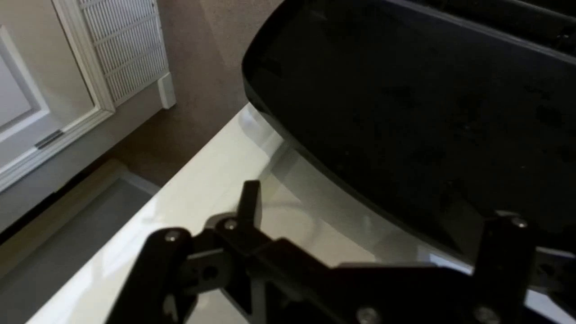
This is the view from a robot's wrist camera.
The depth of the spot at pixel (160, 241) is 103 mm.
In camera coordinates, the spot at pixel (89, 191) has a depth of 2323 mm.
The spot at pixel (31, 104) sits 1057 mm from the camera.
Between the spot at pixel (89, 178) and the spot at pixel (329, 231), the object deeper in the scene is the spot at pixel (89, 178).
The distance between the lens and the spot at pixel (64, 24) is 1031 mm.
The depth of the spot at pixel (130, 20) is 1241 mm.
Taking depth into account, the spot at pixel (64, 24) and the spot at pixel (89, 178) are 1635 mm apart.
